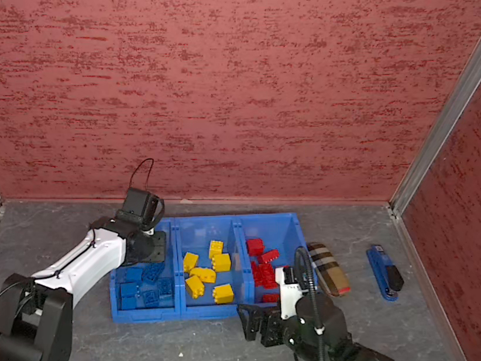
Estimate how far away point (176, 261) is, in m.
0.975
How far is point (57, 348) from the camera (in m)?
0.545
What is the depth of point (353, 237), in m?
1.162
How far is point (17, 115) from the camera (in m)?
1.047
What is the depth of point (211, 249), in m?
1.085
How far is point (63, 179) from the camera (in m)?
1.217
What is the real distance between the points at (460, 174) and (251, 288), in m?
0.580
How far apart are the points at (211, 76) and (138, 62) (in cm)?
16.7
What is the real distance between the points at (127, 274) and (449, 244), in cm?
80.1
